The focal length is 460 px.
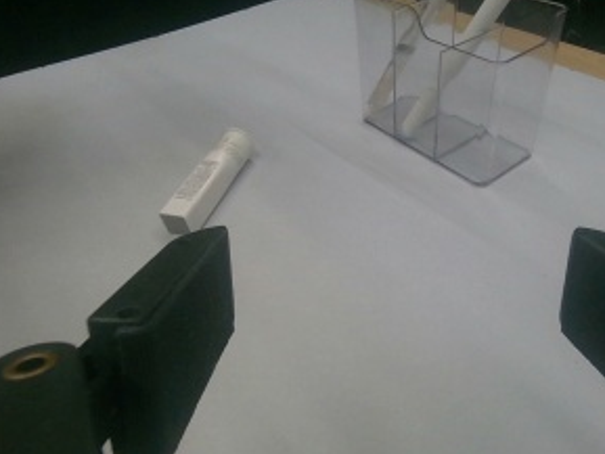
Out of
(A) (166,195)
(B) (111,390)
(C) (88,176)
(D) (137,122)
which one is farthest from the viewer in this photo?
(D) (137,122)

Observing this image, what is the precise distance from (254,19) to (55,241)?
1.308ft

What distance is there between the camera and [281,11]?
595mm

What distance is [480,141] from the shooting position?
0.894 feet

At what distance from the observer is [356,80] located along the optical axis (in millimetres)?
429

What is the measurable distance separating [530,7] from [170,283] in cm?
28.3

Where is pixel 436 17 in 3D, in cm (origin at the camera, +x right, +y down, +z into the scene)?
(9.3, -14.5, 30.4)

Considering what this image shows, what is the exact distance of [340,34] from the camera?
0.522 m

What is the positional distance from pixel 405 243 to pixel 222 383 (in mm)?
126

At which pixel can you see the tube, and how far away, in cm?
[206,180], 29.9 cm

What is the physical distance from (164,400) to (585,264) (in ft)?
0.256

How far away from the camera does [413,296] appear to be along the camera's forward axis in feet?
0.775

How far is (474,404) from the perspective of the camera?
7.46 inches

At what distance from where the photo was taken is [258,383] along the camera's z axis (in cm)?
21.2

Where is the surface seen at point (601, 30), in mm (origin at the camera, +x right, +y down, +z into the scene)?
(1238, -816, 1752)

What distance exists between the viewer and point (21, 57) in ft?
2.204

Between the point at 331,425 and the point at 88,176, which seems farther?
the point at 88,176

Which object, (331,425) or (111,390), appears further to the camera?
(331,425)
